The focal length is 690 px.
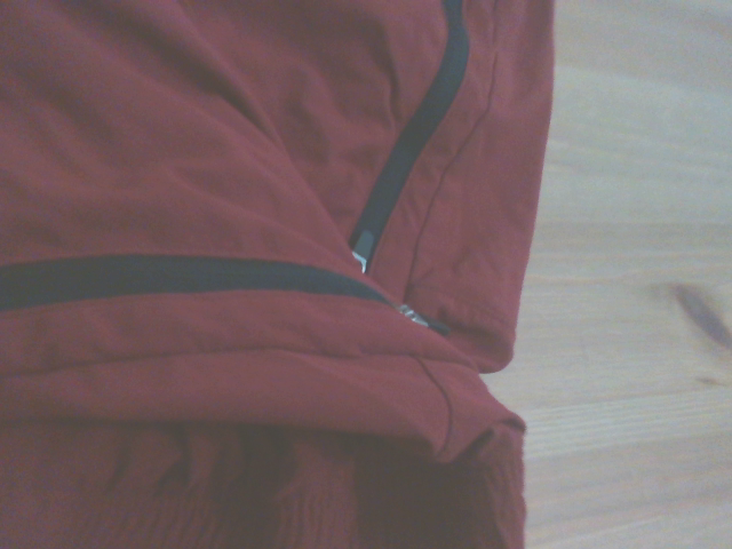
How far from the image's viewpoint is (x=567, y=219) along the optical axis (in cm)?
33.0
